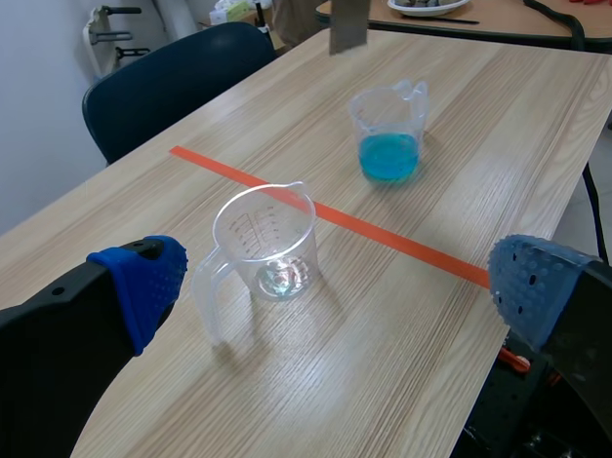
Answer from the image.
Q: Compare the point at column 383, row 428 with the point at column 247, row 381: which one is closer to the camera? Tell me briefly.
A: the point at column 383, row 428
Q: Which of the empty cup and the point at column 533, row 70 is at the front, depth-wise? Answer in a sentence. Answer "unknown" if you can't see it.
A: The empty cup sits closer.
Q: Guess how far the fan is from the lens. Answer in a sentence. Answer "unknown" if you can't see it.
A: unknown
